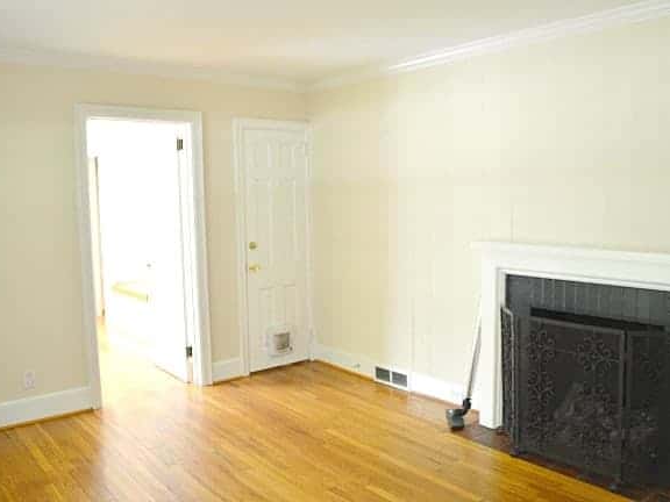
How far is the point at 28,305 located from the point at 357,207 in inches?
101

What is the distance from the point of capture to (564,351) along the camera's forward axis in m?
3.34

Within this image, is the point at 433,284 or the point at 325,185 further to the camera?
the point at 325,185

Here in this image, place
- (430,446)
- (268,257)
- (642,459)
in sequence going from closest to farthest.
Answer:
1. (642,459)
2. (430,446)
3. (268,257)

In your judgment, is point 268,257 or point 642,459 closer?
point 642,459

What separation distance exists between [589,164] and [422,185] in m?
1.27

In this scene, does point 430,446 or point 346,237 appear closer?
point 430,446

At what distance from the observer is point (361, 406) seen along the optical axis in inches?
173

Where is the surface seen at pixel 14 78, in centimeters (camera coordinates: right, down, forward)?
(-210, -113, 393)

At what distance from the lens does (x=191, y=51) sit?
4003mm

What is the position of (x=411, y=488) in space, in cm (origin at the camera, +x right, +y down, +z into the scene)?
(40, 125, 316)

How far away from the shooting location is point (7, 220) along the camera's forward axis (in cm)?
396

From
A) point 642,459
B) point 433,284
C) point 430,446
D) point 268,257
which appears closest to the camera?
point 642,459

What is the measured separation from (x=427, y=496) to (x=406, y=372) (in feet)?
5.41

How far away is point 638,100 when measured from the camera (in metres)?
3.24

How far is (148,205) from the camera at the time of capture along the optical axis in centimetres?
548

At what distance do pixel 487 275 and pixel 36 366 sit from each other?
3.11m

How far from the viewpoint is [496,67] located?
3913 mm

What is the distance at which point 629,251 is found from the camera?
3.26 metres

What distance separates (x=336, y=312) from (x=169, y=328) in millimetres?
1464

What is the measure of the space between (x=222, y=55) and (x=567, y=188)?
7.93ft

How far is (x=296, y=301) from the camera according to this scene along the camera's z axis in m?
5.43

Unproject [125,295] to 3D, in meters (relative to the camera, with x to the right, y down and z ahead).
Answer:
(-2.22, 0.47, 6.35)
